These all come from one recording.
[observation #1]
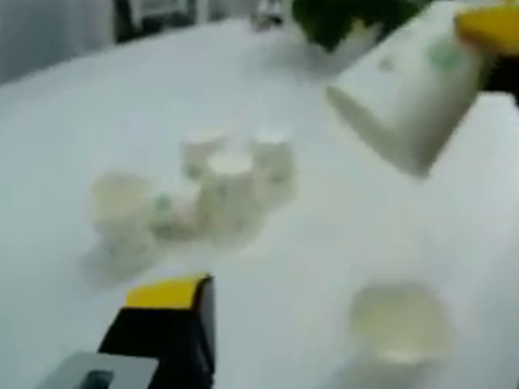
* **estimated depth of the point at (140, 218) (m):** 0.35
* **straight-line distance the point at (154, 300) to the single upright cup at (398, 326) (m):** 0.18
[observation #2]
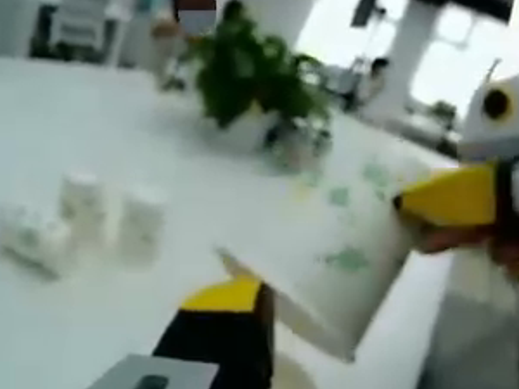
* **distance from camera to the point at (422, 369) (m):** 0.38
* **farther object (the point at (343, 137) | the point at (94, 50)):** point at (94, 50)
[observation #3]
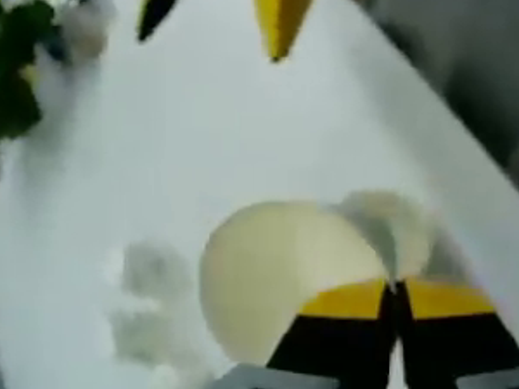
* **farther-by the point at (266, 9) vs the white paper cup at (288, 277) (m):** 0.03
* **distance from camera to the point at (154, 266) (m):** 0.37
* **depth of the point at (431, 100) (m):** 0.30
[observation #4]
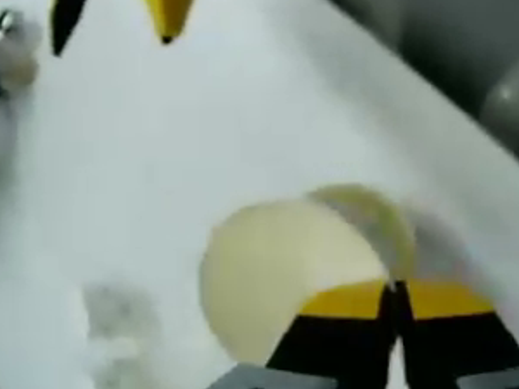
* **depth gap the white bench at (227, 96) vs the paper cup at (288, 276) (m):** 0.21
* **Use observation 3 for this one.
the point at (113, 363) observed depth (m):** 0.46
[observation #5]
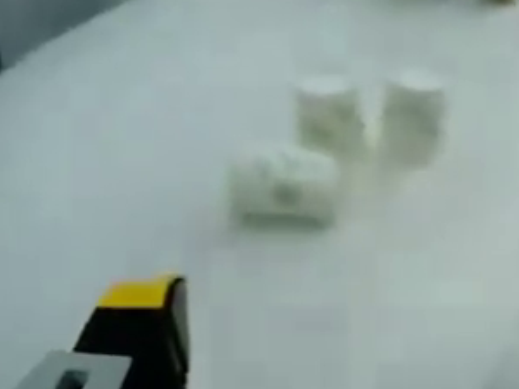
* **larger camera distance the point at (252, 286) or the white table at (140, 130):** white table at (140, 130)
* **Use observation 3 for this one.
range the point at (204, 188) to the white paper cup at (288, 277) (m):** 0.31
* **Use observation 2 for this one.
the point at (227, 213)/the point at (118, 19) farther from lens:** point at (118, 19)
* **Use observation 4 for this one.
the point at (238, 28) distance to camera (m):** 0.34
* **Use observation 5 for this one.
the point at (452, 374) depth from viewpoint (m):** 0.21
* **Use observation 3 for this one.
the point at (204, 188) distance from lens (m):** 0.42
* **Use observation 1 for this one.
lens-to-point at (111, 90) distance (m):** 0.77
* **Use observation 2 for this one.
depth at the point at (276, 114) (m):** 0.88
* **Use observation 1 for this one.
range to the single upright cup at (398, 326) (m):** 0.23
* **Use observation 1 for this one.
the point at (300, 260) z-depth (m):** 0.39
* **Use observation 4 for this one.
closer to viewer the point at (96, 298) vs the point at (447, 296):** point at (447, 296)
